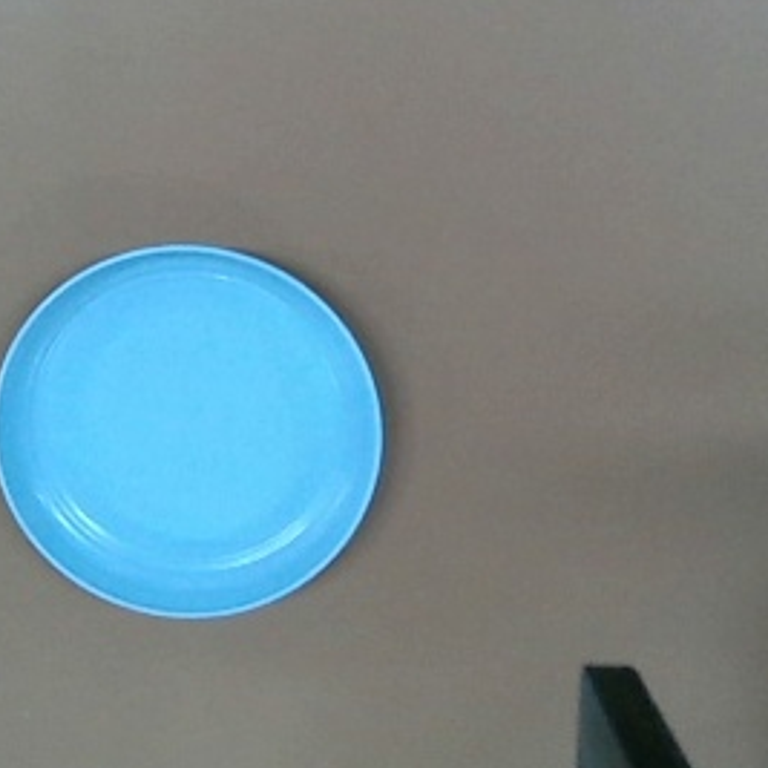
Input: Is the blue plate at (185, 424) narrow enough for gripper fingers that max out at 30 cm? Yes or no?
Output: yes
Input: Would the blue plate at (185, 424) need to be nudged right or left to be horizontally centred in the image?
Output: right
